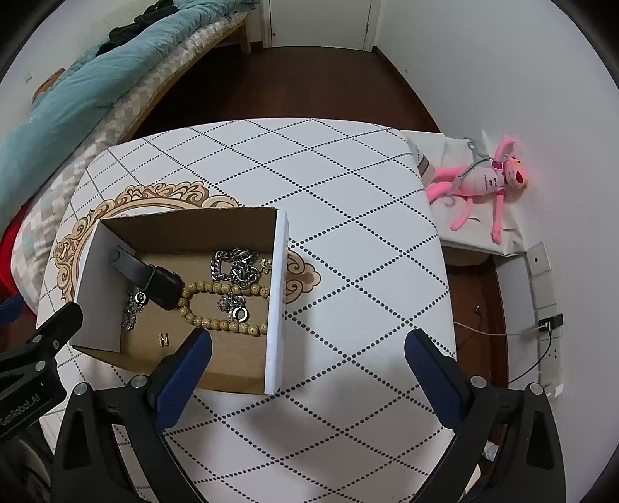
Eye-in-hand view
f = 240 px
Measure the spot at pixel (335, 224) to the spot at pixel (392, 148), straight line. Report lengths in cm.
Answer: 15.2 cm
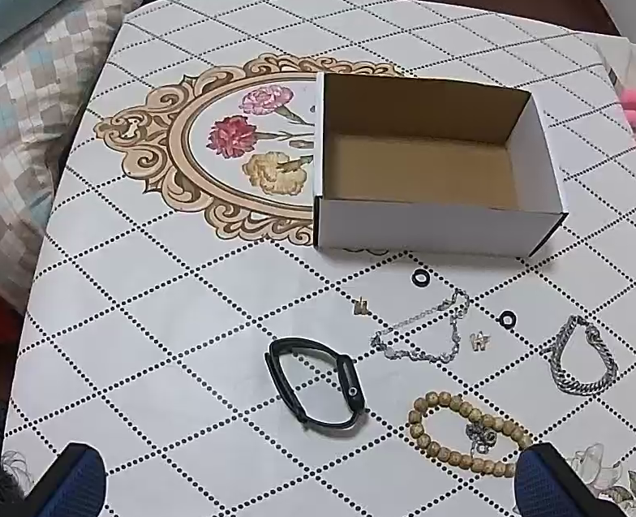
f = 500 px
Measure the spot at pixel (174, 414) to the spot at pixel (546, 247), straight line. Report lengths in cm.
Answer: 31.8 cm
